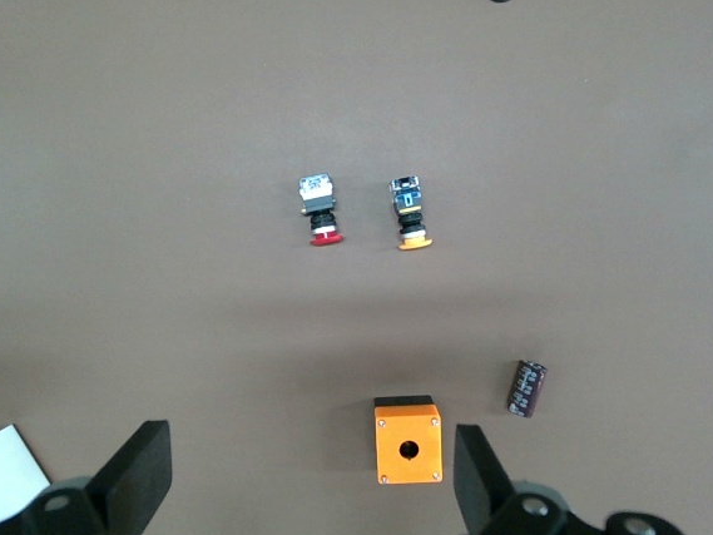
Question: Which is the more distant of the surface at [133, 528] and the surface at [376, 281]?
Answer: The surface at [376, 281]

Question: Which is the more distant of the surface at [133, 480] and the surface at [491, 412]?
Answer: The surface at [491, 412]

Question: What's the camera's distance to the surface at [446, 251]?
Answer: 580mm

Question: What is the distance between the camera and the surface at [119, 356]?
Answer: 595mm

